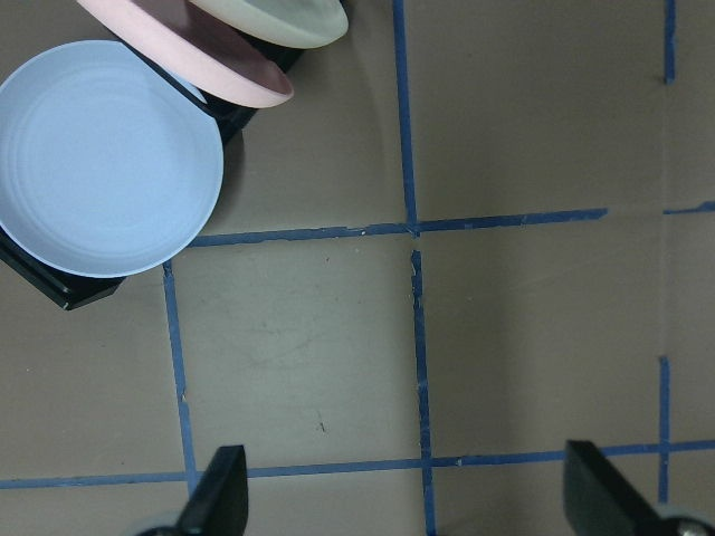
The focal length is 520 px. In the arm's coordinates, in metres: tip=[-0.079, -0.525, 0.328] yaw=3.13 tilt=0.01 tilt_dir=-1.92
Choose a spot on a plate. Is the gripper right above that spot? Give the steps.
Plate: pixel (113, 161)
Spot straight below the gripper: (374, 292)
Error right in the picture: about -0.235 m
Error up in the picture: about 0.128 m
Picture right, in the arm's axes = (cos(yaw), sin(yaw)) = (cos(3.13), sin(3.13)) = (-1.000, 0.012)
Picture up, in the arm's axes = (-sin(yaw), cos(yaw)) = (-0.012, -1.000)
Move = error right * picture right + error up * picture up = -0.235 * (-1.000, 0.012) + 0.128 * (-0.012, -1.000) = (0.233, -0.131) m
Target = tip + move = (-0.079, -0.525) + (0.233, -0.131) = (0.154, -0.656) m
Length of the move = sqrt(0.233^2 + (-0.131)^2) = 0.267 m
Lined up (within 0.02 m)? 0.267 >= 0.02, so no
